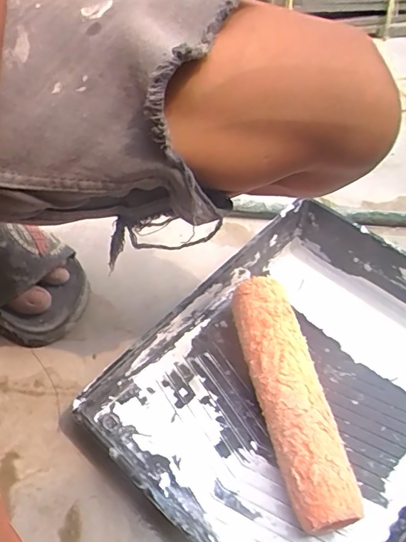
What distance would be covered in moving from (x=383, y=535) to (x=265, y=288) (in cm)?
23.5

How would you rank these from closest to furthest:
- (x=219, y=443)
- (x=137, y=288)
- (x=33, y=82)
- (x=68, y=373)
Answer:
1. (x=33, y=82)
2. (x=219, y=443)
3. (x=68, y=373)
4. (x=137, y=288)

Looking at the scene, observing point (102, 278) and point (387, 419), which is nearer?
point (387, 419)

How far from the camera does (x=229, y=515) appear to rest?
0.379 meters

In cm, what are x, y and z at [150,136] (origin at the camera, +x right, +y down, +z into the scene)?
(-3.0, -7.6, 26.6)

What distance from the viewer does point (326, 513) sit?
342 millimetres

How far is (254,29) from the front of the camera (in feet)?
0.874

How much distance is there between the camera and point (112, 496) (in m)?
0.397

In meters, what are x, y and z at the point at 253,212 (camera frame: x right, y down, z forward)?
(0.069, -0.080, 0.641)

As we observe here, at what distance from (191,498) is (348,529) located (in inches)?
5.15

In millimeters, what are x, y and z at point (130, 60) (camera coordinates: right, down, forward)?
(-40, -117, 262)

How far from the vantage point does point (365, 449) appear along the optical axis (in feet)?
1.409

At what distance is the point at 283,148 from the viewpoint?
28.0 centimetres

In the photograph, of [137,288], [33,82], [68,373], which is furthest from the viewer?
[137,288]

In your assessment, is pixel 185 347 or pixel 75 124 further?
pixel 185 347

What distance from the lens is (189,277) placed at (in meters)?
0.568

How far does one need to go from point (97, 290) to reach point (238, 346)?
18.0 centimetres

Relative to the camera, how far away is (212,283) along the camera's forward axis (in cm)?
48.1

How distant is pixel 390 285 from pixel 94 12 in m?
0.431

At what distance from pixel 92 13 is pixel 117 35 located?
21 millimetres

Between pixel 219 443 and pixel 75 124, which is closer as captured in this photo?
pixel 75 124

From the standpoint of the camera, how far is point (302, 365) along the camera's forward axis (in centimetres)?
42.0

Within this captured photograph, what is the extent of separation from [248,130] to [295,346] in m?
0.226
